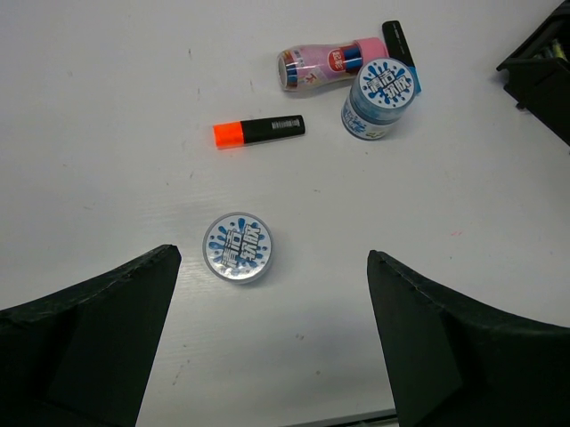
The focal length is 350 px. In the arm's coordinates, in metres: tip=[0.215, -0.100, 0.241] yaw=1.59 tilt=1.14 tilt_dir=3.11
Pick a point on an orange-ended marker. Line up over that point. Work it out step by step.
Orange-ended marker: pixel (238, 133)
Where the gripper would land: (258, 286)
Gap right in the image ≈ -0.027 m
Gap up in the image ≈ 0.167 m
Image right, in the arm's axes = (cos(yaw), sin(yaw)) = (cos(1.59), sin(1.59)) = (-0.019, 1.000)
Image up, in the arm's axes = (-sin(yaw), cos(yaw)) = (-1.000, -0.019)
Move = gap right · image right + gap up · image up = -0.027 · (-0.019, 1.000) + 0.167 · (-1.000, -0.019) = (-0.166, -0.030) m
New position = tip + move = (0.215, -0.100) + (-0.166, -0.030) = (0.049, -0.130) m
Length of the move = √((-0.166)² + (-0.030)²) = 0.169 m
Lined up before moving (within 0.02 m)? 0.169 ≥ 0.02, so no
